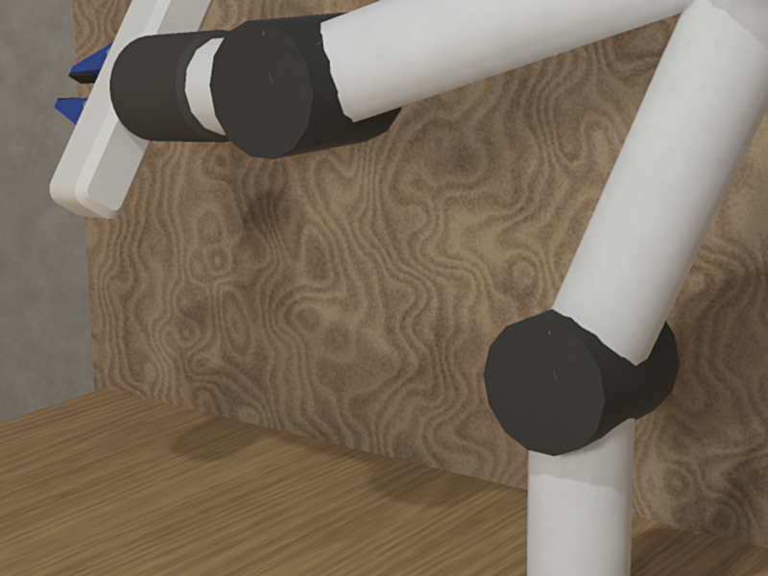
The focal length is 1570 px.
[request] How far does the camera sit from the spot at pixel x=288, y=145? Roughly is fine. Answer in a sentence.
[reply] Relative to the camera, the spot at pixel x=288, y=145 sits at a depth of 74 cm.
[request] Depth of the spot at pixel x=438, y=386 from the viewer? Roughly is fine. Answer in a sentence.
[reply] The distance between the lens and the spot at pixel x=438, y=386 is 105 cm.
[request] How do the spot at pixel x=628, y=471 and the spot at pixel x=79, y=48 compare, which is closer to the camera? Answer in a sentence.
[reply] Depth-wise, of the spot at pixel x=628, y=471 and the spot at pixel x=79, y=48, the nearer is the spot at pixel x=628, y=471.
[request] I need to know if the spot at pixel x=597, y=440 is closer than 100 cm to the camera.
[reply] Yes.
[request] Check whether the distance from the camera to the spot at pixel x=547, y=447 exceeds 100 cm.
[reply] No.
